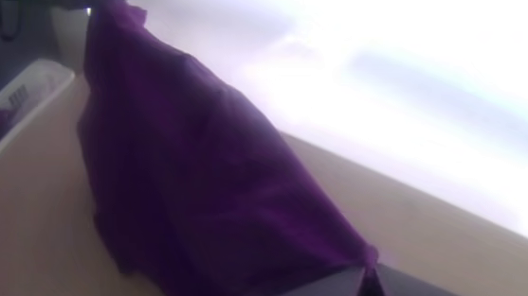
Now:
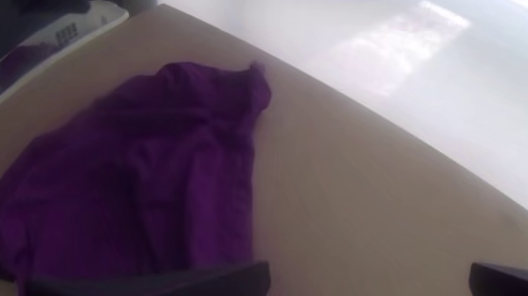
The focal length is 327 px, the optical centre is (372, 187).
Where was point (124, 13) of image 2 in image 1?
[70, 73]
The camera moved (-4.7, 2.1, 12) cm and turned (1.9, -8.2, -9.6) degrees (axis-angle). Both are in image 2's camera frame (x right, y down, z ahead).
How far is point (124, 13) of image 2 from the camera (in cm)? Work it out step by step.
In image 1: (70, 73)
Lens distortion: too large to triangulate
Estimated depth ≈ 53.3 cm
